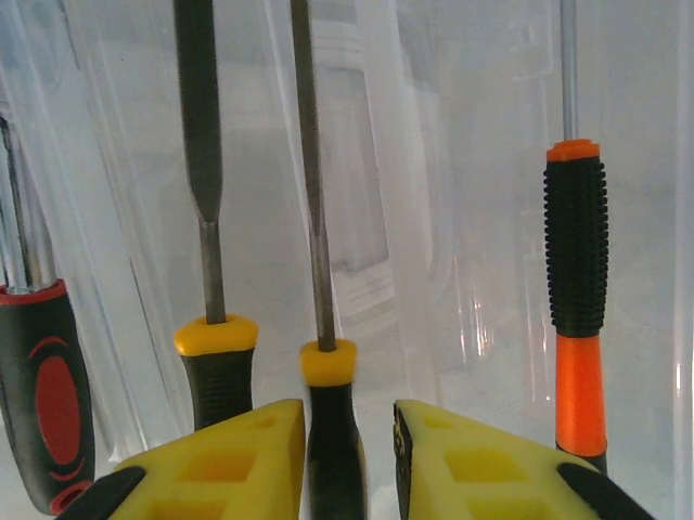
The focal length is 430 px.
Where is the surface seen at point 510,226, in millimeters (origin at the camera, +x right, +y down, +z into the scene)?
(89, -18, 225)

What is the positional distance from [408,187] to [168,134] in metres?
0.113

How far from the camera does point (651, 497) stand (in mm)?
283

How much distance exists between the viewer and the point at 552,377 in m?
0.249

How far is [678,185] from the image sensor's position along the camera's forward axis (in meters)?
0.240

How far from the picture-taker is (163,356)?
0.665 feet

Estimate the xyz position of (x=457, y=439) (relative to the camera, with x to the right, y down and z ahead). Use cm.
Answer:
(2.0, 3.0, 7.2)

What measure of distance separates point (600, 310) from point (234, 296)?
0.152 meters

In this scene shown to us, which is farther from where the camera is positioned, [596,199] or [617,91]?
[617,91]

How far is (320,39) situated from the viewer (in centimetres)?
18.9

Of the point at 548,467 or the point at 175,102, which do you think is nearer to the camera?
the point at 548,467

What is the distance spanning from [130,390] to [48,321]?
0.110m

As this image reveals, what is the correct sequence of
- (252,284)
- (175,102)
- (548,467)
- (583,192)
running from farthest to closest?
(252,284) > (175,102) > (583,192) > (548,467)

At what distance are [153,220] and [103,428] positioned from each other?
10.5 centimetres

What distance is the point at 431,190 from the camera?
0.213 meters

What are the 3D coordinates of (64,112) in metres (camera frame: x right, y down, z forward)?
(-0.115, -0.062, 0.174)

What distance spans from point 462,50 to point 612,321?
0.579ft

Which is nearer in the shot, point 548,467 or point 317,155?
point 548,467

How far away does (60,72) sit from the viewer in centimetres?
17.2

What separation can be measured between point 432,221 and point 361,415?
0.111 meters

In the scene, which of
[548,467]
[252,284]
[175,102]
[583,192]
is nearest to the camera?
[548,467]

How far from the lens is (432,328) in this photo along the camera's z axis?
8.98 inches

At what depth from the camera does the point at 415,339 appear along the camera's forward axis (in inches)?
8.95
